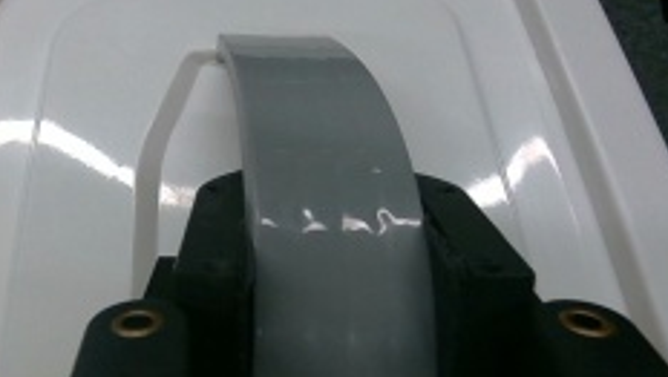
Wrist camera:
> Need depth of the white lid seen at (x=10, y=168) from the camera. Use millimeters. Format: JSON
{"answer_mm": 173}
> Is it more than 30mm from the camera to the surface at (x=277, y=349)? Format: JSON
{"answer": true}
> The surface at (x=56, y=53) closer than 100mm to the lens? Format: JSON
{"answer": false}
> Range to the surface at (x=528, y=171)? Use millimeters. Format: JSON
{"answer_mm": 183}
> Pick the nearer of the surface at (x=444, y=283) and the surface at (x=456, y=76). Format: JSON
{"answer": "surface at (x=444, y=283)"}
> What's the camera's distance to the surface at (x=277, y=343)? Use millimeters. Format: JSON
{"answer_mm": 77}
